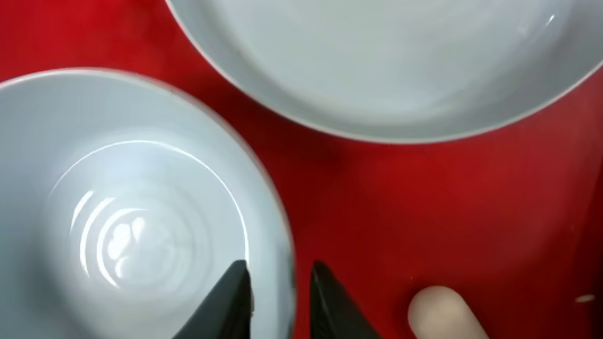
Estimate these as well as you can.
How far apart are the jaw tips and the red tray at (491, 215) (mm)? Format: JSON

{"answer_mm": 92}

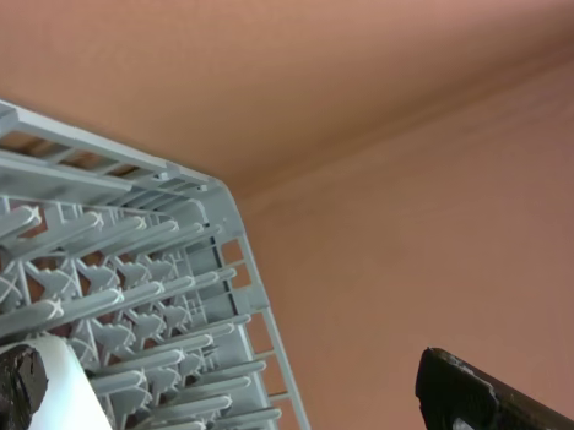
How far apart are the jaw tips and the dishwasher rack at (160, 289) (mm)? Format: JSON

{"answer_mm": 212}

